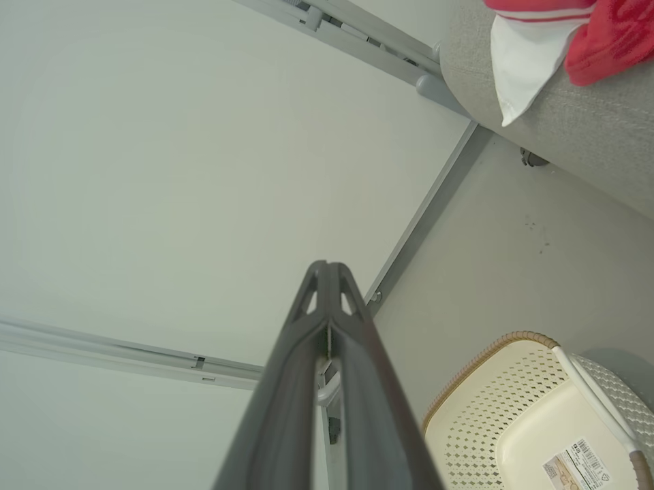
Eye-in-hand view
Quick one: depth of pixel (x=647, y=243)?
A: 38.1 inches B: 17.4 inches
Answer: B
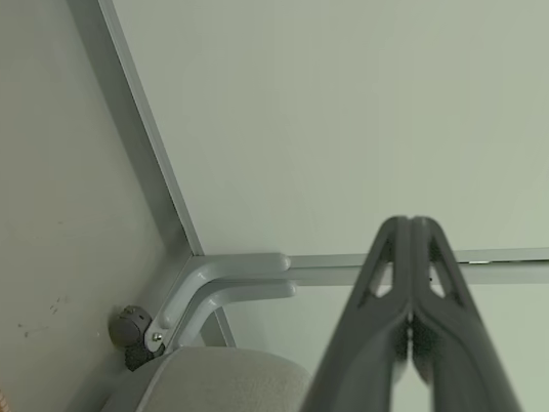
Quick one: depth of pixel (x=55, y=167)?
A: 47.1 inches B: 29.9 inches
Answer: B
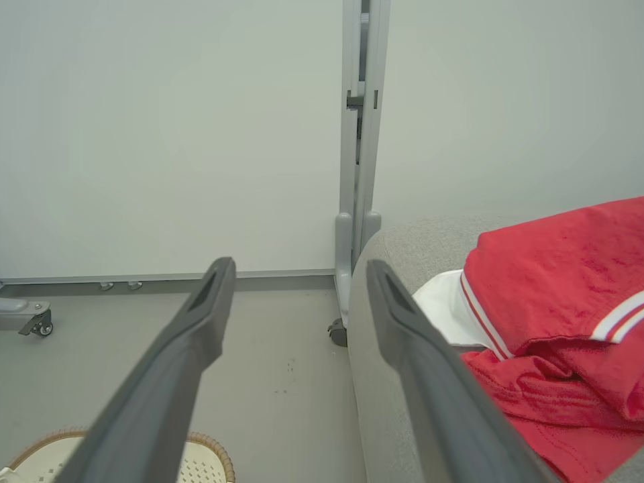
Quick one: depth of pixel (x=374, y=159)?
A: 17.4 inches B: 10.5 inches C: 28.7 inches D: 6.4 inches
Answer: C
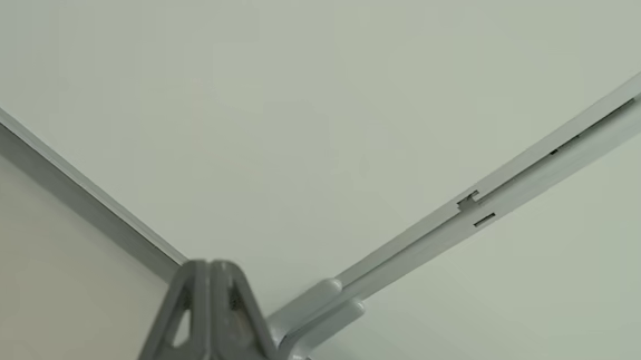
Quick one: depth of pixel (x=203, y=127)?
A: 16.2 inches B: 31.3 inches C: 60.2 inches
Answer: B
